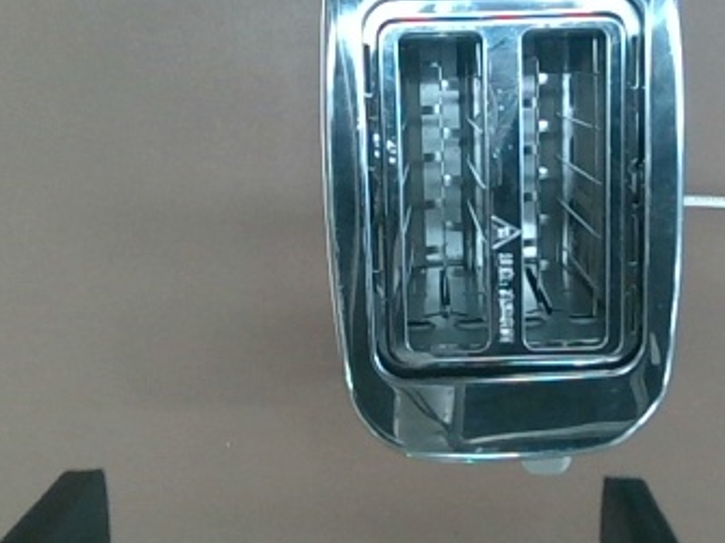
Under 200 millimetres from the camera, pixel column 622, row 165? No
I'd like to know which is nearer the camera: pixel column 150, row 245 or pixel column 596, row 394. pixel column 596, row 394
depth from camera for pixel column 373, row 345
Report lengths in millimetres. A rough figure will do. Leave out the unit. 375
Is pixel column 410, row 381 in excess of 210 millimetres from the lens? Yes
